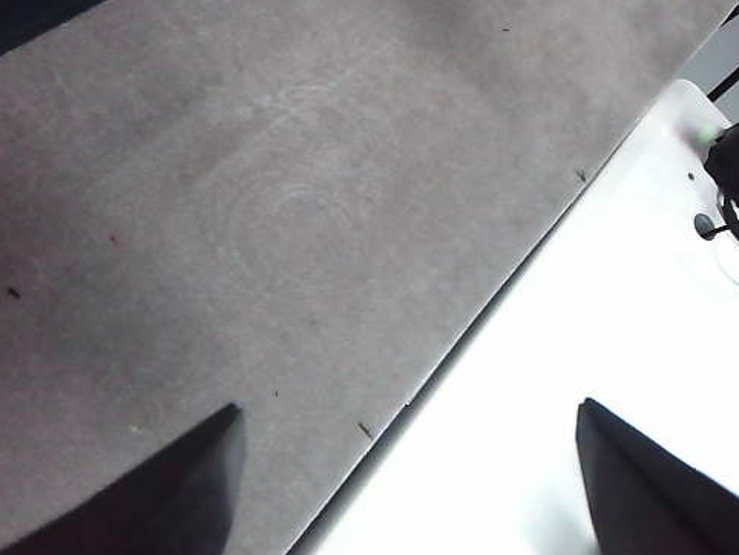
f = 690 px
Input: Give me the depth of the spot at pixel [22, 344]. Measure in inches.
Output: 11.1 in or so.
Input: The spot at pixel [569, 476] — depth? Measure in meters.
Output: Around 0.368 m.
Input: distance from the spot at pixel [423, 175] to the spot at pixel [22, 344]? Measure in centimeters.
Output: It's about 21.0 cm.
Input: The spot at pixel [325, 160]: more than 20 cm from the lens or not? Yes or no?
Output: yes
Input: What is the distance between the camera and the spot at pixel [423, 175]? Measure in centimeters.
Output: About 38.4 cm from the camera.
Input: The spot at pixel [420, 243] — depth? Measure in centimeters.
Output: 37.1 cm, roughly.
